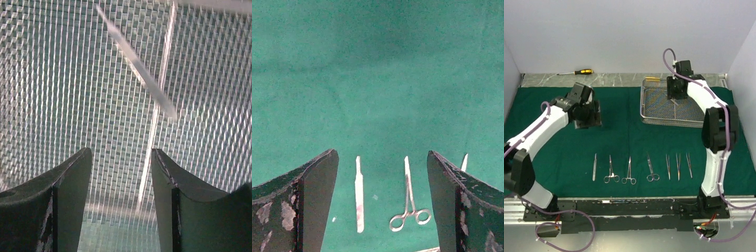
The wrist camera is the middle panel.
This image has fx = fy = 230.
(1) How far laterally do the gripper fingers have to travel to be aligned with the clamp seen at (409, 202) in centimetres? Round it. Spell it out.
Solution: Right three centimetres
(2) Where's the scalpel handle seen at (359, 194) relative to the claw, left or right?
Solution: Left
